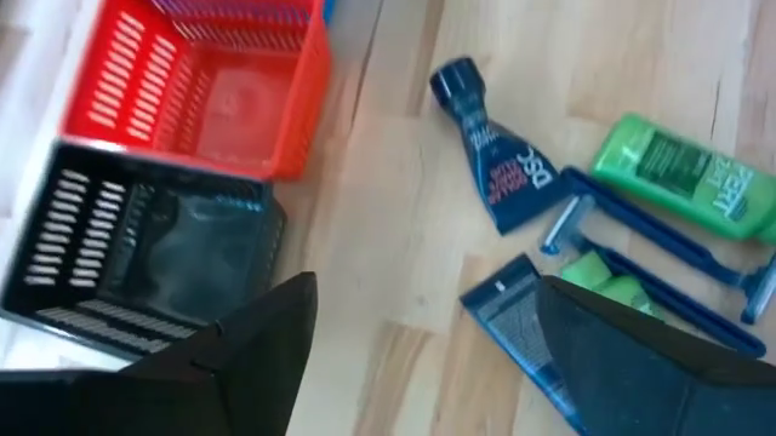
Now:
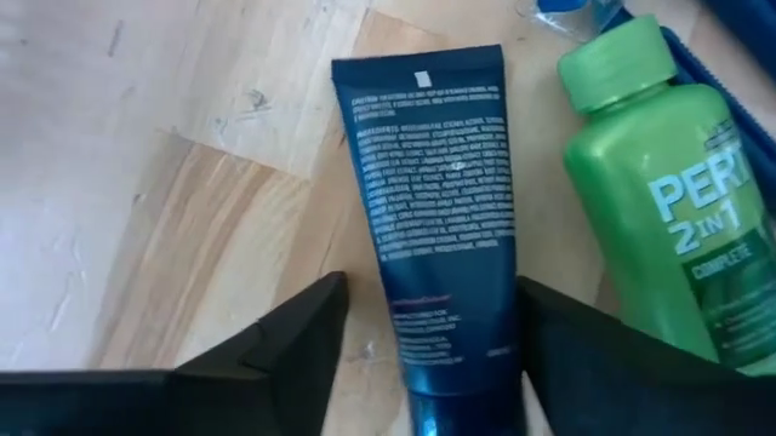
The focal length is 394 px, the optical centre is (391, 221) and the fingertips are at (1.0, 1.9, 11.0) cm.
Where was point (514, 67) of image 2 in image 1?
[540, 270]
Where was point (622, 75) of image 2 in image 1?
[588, 279]
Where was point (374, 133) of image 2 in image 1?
[494, 321]
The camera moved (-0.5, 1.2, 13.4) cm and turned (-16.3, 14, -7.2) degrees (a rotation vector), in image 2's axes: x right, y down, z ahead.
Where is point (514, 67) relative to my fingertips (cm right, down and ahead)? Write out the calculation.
Match in image 1: (540, 270)
Lens distortion: small
Without the rotation = (540, 270) rotated by (16.3, -14, 7.2) degrees = (437, 169)
Parallax in y = 169 − 67 = 102 px
Pixels from centre = 169 − 221 = -52 px
Depth = (focal length × move down − pixels from centre × move ahead) ÷ parallax = (394 × 1.2 − (-52) × 13.4) ÷ 102 = (472.8 − (-696.8)) ÷ 102 = 1169.6 ÷ 102 = 11.5 cm
Right of the camera = (x − centre x) × depth ÷ focal length = (514 − 391) × 11.5 ÷ 394 = 3.6 cm
Down from the camera = (y − centre y) × depth ÷ focal length = (67 − 221) × 11.5 ÷ 394 = -4.5 cm
Offset = (right, down, depth) − fingertips = (3.6, -4.5, 11.5) − (1.0, 1.9, 11.0) = (2.6, -6.4, 0.5) cm
Is that point where the fingertips would close? no
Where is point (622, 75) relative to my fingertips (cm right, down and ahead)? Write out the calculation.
Match in image 1: (588, 279)
Lens distortion: small
Without the rotation = (588, 279) rotated by (16.3, -14, 7.2) degrees = (476, 182)
Parallax in x = 476 − 622 = -146 px
Pixels from centre = 476 − 391 = 85 px
Depth = (focal length × move right − pixels from centre × move ahead) ÷ parallax = (394 × (-0.5) − 85 × 13.4) ÷ (-146) = (-197 − 1139) ÷ (-146) = -1336 ÷ (-146) = 9.2 cm
Right of the camera = (x − centre x) × depth ÷ focal length = (622 − 391) × 9.2 ÷ 394 = 5.4 cm
Down from the camera = (y − centre y) × depth ÷ focal length = (75 − 221) × 9.2 ÷ 394 = -3.4 cm
Offset = (right, down, depth) − fingertips = (5.4, -3.4, 9.2) − (1.0, 1.9, 11.0) = (4.4, -5.3, -1.8) cm
Is that point where the fingertips would close? no
